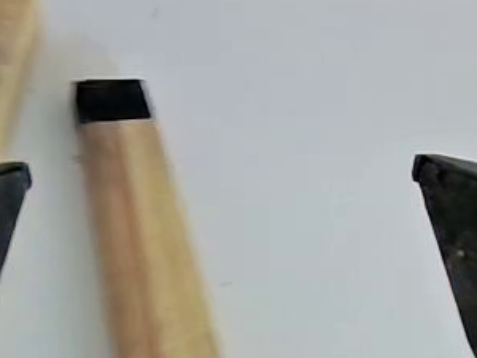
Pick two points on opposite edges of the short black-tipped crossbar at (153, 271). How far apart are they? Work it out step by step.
Actual span ≈ 2.7 cm
Opposite edges: (104, 281), (196, 263)
Span in pixels = √((196 - 104)² + (281 - 263)²) = 94 px
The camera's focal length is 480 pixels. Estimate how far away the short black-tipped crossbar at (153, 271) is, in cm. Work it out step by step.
Distance = focal length · actual span / span in pixels = 480 · 2.7 / 94 = 13.8 cm
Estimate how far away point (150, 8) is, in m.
0.23
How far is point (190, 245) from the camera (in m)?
0.15
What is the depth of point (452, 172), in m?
0.09
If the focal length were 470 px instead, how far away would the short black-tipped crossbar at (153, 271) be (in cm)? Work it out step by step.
Distance = focal length · actual span / span in pixels = 470 · 2.7 / 94 = 13.5 cm
